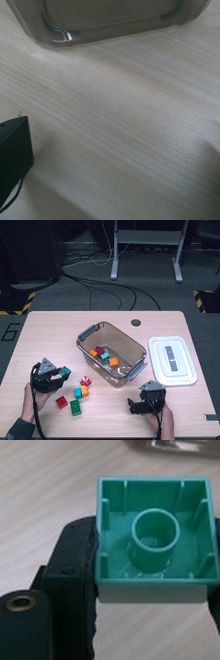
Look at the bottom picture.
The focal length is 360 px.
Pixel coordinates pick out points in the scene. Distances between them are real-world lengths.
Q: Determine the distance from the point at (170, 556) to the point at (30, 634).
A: 5 cm.
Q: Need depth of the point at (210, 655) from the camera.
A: 16 cm.
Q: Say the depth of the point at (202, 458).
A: 22 cm.
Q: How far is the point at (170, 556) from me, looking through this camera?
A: 10 cm.
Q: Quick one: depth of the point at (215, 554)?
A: 9 cm.
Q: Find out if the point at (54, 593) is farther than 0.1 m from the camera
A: No.
